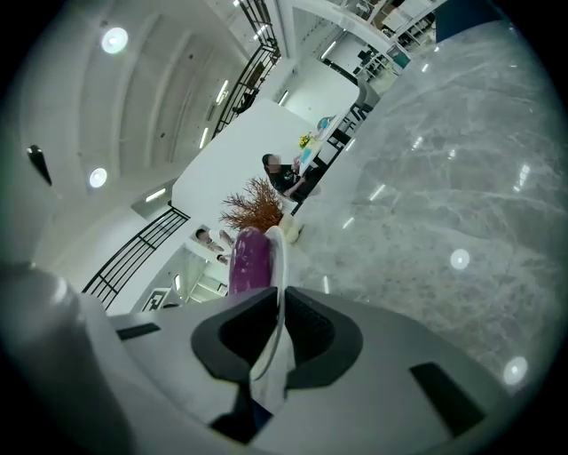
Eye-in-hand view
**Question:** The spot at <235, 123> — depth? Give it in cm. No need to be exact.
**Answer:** 263 centimetres

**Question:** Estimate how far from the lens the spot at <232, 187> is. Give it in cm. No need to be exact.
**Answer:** 342 centimetres

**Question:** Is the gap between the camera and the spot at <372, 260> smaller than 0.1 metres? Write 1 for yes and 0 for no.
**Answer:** 0

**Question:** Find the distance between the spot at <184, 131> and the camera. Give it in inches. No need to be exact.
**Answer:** 191 inches

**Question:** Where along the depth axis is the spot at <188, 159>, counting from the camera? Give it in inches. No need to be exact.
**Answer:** 248 inches

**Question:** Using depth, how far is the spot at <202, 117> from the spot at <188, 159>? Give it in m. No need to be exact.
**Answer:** 2.44 metres

